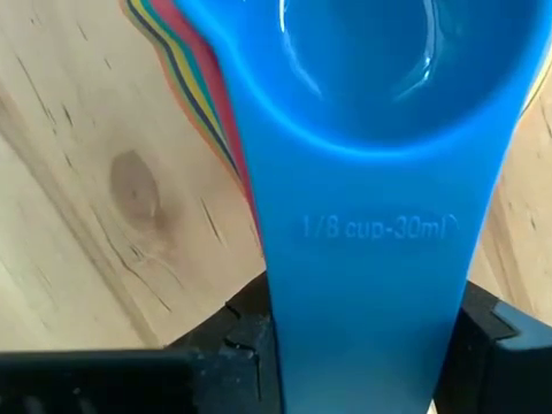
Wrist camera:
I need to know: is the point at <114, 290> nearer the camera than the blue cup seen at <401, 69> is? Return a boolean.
False
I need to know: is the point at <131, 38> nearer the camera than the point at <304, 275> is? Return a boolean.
False
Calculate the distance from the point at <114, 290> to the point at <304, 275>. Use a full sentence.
Going straight from the point at <114, 290> to the point at <304, 275> covers 10.9 cm.
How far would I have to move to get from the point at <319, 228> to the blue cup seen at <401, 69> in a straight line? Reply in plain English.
Straight-line distance, the point at <319, 228> to the blue cup seen at <401, 69>: 3.1 cm.
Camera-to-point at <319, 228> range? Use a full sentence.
The distance from the camera to the point at <319, 228> is 6.5 cm.
